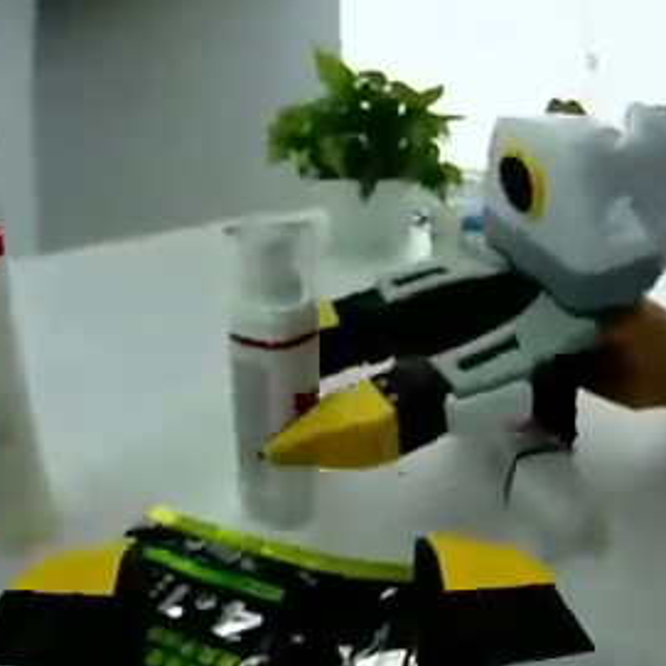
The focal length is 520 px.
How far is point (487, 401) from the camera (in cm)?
17.4
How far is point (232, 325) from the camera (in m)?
0.190
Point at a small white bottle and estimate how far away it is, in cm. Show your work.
Pixel: (271, 313)
Edges: (232, 375), (318, 374)
Size in pixels = sqrt((318 - 232)^2 + (375 - 374)^2) = 86 px
Actual size: about 3.2 cm
Depth = focal length * actual size / size in pixels = 520 * 3.2 / 86 = 19.3 cm
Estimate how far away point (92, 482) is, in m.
0.243
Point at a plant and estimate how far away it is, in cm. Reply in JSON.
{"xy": [374, 129], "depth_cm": 89.7}
